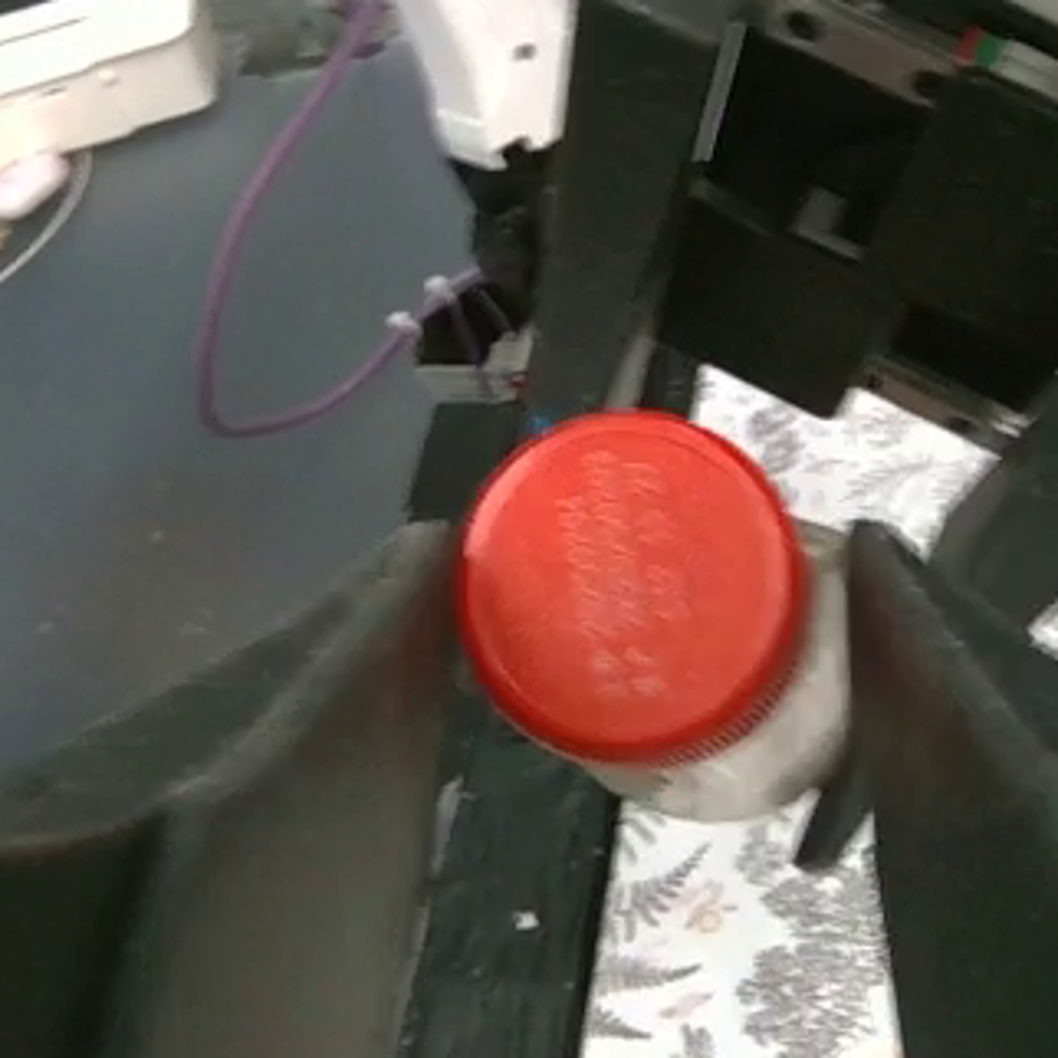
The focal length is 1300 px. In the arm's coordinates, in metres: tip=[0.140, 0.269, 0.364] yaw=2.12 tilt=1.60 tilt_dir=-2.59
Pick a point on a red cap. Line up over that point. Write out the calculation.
Red cap: at (635, 563)
Where the gripper would land: (649, 548)
Error right in the image ≈ 0.000 m
Error up in the image ≈ -0.006 m
Image right, in the arm's axes = (cos(yaw), sin(yaw)) = (cos(2.12), sin(2.12)) = (-0.522, 0.853)
Image up, in the arm's axes = (-sin(yaw), cos(yaw)) = (-0.853, -0.522)
Move = error right × image right + error up × image up = 0.000 × (-0.522, 0.853) + (-0.006) × (-0.853, -0.522) = (0.005, 0.003) m
New position = tip + move = (0.140, 0.269) + (0.005, 0.003) = (0.145, 0.272) m
Distance to move = √(0.005² + 0.003²) = 0.006 m
Already lined up (within 0.02 m)? 0.006 < 0.02, so yes
